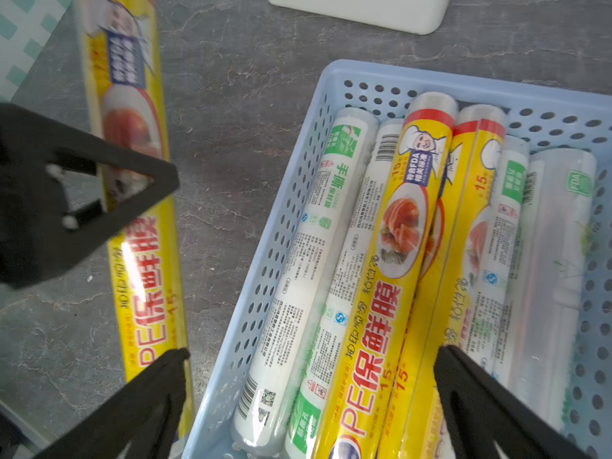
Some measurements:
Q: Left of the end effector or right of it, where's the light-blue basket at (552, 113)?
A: Right, judging by the image.
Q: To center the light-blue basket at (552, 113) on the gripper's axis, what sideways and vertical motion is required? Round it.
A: You'd move 19 centimetres to the right and 7 centimetres up.
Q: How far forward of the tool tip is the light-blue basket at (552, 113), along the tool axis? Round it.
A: Approximately 16 centimetres.
